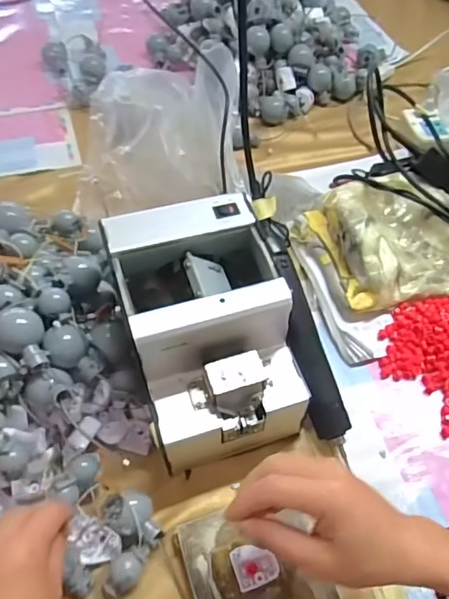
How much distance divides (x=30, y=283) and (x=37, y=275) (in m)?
0.01

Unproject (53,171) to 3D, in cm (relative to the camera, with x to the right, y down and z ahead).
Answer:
(-22.3, -16.7, 71.6)

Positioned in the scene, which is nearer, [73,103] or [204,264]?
[204,264]

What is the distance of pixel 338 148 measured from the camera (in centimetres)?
75.8

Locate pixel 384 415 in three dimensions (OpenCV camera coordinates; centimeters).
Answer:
(15.9, 11.5, 48.4)

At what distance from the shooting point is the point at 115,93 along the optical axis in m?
0.62

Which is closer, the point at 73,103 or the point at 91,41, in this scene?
the point at 73,103

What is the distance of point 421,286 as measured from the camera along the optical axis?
1.804 ft

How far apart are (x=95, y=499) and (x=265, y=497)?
19.5 centimetres

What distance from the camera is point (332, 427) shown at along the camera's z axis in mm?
456

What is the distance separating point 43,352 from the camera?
0.42m

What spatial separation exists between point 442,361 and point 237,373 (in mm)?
244

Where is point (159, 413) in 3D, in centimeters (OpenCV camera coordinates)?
(-5.0, 9.1, 40.3)

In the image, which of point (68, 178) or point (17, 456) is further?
point (68, 178)

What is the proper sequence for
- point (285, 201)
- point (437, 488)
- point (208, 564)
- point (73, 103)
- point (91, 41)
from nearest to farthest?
point (208, 564), point (437, 488), point (285, 201), point (73, 103), point (91, 41)

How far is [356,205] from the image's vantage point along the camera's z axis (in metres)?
0.57

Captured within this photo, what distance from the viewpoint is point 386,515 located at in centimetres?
29.6

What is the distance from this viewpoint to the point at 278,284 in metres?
0.40

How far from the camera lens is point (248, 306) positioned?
0.38m

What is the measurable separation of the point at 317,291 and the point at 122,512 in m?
0.31

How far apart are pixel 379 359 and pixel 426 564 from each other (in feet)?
0.85

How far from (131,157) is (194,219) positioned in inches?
8.09

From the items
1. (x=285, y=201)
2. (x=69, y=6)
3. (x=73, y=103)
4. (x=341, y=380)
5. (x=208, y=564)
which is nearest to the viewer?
(x=208, y=564)
